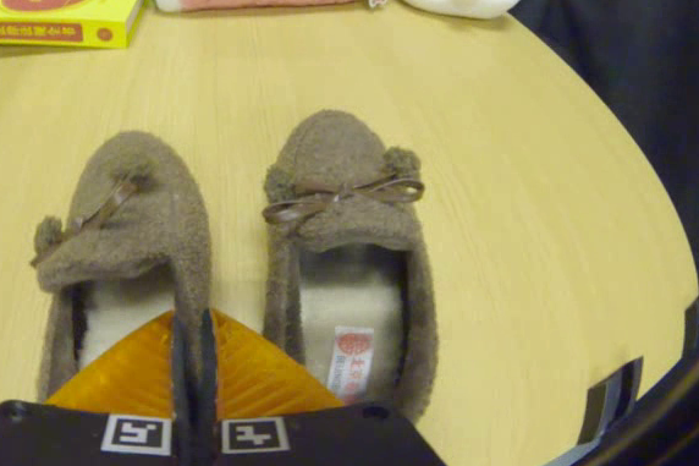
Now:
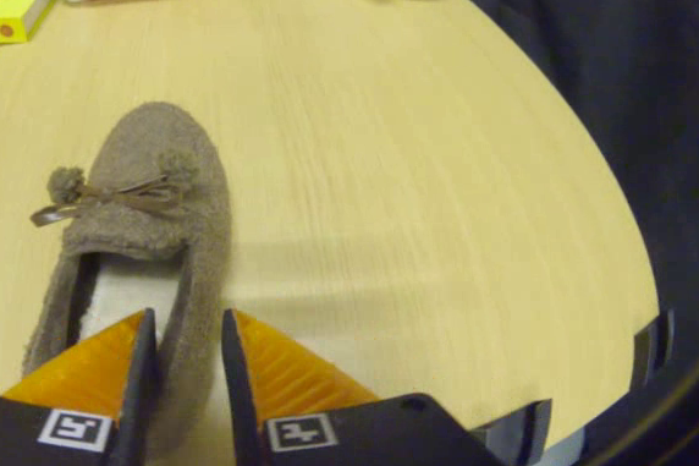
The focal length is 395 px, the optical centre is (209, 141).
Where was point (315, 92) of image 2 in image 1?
[437, 111]
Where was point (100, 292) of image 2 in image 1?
[305, 306]
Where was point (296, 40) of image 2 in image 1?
[404, 64]
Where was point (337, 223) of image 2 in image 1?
[488, 226]
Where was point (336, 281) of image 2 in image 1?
[498, 276]
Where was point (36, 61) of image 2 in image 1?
[136, 69]
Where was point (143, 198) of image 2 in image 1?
[367, 202]
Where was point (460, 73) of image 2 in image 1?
[540, 98]
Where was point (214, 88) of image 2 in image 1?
[349, 104]
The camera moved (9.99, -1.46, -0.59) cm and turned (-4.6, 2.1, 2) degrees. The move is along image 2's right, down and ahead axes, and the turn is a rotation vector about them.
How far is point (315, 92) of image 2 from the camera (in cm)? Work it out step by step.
Same point in image 1: (437, 111)
Lens distortion: too large to triangulate
Depth ≈ 31.2 cm
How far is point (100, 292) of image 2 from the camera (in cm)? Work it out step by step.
Same point in image 1: (305, 306)
Lens distortion: too large to triangulate
Depth ≈ 18.7 cm
